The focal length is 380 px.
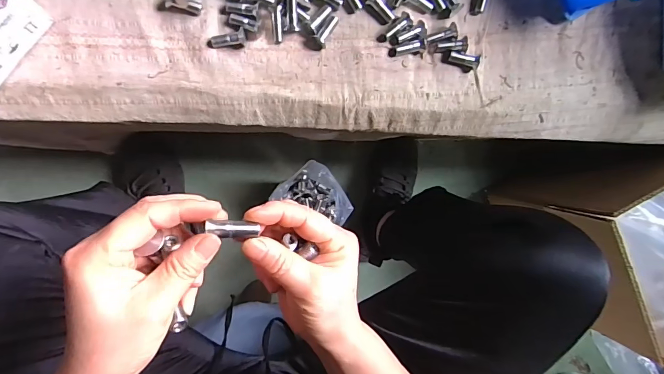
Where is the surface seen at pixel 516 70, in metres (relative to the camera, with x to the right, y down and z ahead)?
(0.223, -0.141, 0.463)

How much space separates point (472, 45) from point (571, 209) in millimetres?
280

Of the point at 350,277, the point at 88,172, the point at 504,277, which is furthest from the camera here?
the point at 88,172

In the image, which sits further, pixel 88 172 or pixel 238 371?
pixel 88 172

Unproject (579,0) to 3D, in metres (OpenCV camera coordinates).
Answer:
(0.287, -0.217, 0.445)

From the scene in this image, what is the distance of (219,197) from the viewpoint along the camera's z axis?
0.71m

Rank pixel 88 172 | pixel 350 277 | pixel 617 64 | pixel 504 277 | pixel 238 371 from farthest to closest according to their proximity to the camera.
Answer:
pixel 88 172 > pixel 617 64 > pixel 238 371 > pixel 504 277 > pixel 350 277

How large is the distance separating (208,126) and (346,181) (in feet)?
0.88

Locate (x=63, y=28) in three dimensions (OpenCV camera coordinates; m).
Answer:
(-0.272, -0.160, 0.388)

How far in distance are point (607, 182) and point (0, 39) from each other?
72.3 cm

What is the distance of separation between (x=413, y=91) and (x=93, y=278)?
1.193 ft

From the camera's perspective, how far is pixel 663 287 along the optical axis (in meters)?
0.59

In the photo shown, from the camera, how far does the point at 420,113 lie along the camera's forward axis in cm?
45.1

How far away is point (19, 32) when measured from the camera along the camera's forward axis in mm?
355

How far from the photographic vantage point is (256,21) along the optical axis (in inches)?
15.85

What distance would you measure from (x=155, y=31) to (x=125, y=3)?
39 millimetres

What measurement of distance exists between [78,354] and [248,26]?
330 millimetres

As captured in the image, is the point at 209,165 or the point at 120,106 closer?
the point at 120,106

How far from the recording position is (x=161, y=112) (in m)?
0.41

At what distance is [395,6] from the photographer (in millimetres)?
435

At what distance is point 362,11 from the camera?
1.422 feet

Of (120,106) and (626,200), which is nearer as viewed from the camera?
(120,106)

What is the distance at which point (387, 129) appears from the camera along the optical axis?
465 millimetres
